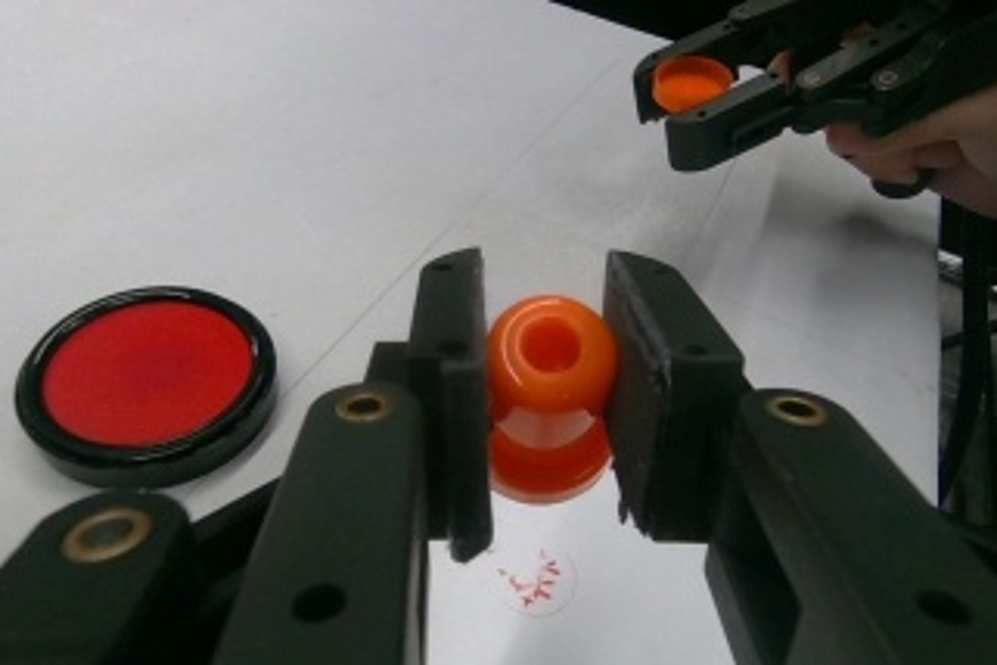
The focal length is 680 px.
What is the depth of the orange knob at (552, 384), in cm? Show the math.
Physical span: about 3.0 cm
Edges: (552, 296), (552, 501)
Span in the image = 501 - 296 = 205 px
Distance from the camera = focal length * physical span / span in the image = 680 * 3.0 / 205 = 10.0 cm
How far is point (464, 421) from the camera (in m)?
0.077
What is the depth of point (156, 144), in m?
0.288
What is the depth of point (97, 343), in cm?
19.7
